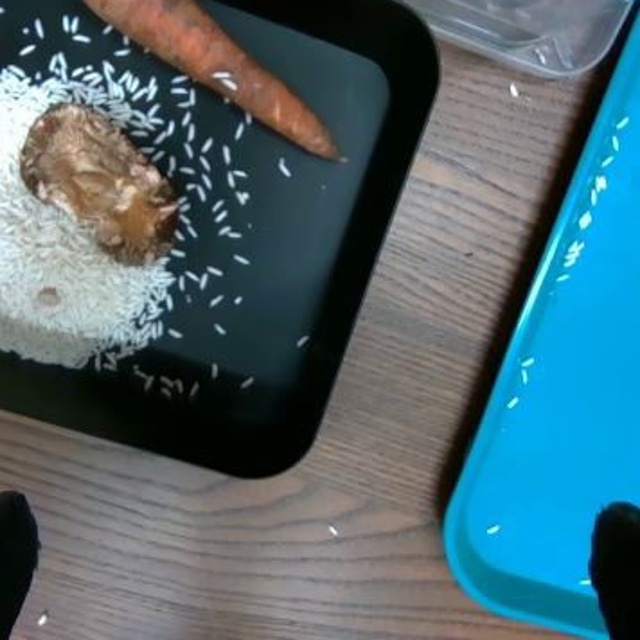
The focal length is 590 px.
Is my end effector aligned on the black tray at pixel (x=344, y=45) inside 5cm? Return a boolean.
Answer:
false
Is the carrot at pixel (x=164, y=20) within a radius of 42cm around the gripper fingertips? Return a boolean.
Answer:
true
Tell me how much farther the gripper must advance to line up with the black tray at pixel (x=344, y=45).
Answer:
That'd be 194mm.
